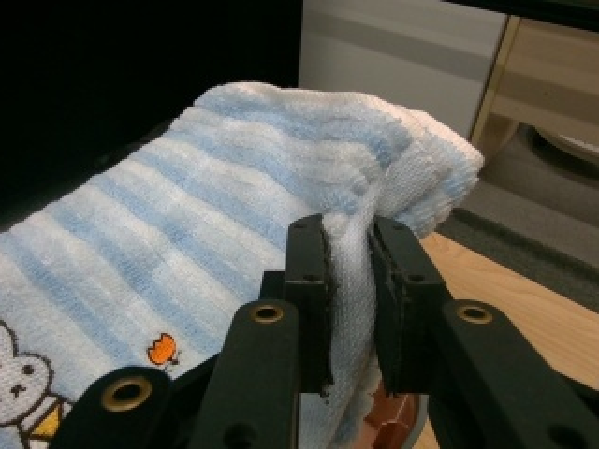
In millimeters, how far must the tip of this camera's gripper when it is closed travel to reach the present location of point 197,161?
63

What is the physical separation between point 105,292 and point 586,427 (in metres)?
0.103

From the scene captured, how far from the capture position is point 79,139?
4.238 ft

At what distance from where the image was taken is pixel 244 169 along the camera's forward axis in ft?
0.440

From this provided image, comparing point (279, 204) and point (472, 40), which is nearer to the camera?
point (279, 204)

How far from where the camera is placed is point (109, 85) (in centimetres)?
125.6

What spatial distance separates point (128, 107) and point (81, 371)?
139.1 centimetres

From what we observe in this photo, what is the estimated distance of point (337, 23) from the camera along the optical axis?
1.387 m

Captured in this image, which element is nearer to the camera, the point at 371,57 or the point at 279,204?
the point at 279,204

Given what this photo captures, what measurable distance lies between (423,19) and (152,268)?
132.3 centimetres

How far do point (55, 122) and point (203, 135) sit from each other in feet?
4.251

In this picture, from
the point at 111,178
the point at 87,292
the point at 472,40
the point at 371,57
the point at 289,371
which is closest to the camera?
the point at 289,371

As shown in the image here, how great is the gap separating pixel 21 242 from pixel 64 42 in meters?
1.262

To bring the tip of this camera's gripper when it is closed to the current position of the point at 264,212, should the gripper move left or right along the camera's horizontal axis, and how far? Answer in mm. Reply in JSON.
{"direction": "left", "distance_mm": 22}

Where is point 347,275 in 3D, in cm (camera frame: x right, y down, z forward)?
(1.1, 1.2, 9.3)

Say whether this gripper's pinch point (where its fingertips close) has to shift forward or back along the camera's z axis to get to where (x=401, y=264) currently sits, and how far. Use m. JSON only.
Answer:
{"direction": "back", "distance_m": 0.031}

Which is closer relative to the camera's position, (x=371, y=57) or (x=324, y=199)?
(x=324, y=199)

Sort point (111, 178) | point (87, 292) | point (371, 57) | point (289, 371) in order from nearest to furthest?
point (289, 371)
point (87, 292)
point (111, 178)
point (371, 57)

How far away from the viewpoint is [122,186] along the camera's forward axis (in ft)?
0.455

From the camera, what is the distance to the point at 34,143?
1.216 meters

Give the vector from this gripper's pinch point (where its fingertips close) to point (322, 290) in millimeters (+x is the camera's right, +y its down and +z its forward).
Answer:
(-7, 6, -35)

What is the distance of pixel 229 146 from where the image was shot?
0.470 ft

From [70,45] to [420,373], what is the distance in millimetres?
1352

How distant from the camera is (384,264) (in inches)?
3.36

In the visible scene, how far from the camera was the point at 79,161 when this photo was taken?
1336 mm

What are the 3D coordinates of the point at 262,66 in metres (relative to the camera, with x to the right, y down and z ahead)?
(-0.127, -0.553, 1.424)

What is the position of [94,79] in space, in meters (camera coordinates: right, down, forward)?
(-0.609, -0.432, 1.219)
